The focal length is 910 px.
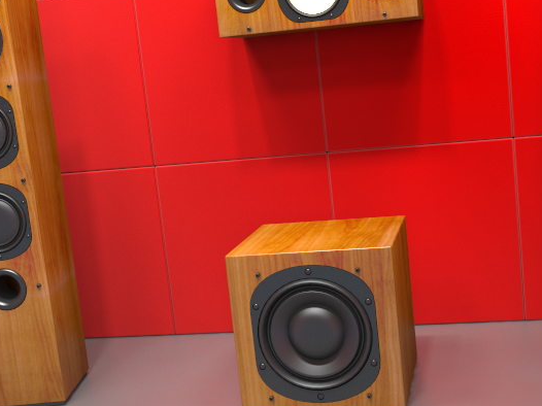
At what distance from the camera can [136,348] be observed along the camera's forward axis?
2.60 metres

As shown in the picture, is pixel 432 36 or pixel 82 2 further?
pixel 82 2

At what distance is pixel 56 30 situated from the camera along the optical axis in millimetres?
2613

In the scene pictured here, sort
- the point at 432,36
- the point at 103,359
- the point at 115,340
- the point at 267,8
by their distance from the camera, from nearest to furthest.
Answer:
the point at 267,8, the point at 432,36, the point at 103,359, the point at 115,340

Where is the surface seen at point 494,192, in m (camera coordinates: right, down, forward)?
(0.59, -0.03, 2.41)

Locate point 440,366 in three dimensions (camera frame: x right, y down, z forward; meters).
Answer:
(0.41, 0.39, 2.18)

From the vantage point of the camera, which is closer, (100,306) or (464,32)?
(464,32)

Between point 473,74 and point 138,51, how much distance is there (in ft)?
3.04

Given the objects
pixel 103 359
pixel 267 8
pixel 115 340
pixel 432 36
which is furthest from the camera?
pixel 115 340

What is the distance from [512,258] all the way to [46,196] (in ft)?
3.99

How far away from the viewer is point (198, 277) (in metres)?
2.65

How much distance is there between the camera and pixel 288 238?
208cm

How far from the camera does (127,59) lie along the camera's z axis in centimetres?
258

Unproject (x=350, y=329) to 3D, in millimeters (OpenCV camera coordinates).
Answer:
(170, 268, 1934)

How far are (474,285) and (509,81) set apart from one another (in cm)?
56

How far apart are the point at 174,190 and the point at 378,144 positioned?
598mm

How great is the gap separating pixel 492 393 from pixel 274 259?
1.84ft

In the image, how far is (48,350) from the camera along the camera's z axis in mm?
2186

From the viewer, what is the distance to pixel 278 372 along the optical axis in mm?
1970

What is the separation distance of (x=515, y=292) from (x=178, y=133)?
1028 millimetres

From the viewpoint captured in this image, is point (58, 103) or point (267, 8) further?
point (58, 103)

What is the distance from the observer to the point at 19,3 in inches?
84.5

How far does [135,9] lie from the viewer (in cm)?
255
